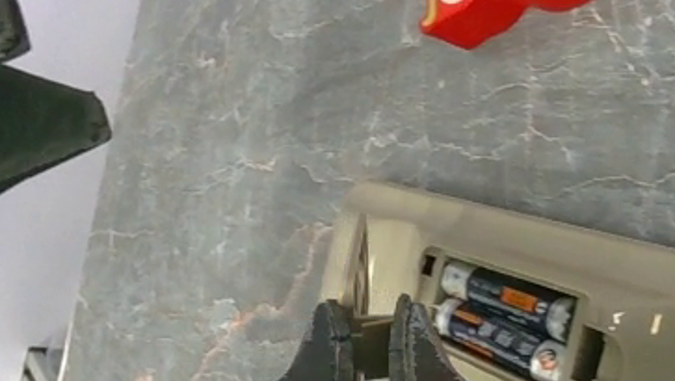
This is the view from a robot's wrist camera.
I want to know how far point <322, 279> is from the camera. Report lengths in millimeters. 281mm.
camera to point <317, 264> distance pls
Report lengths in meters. 0.291m.
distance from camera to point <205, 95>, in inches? 15.9in.
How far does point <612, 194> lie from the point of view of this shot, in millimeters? 187mm.
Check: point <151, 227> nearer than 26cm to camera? No.
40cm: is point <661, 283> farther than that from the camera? No.
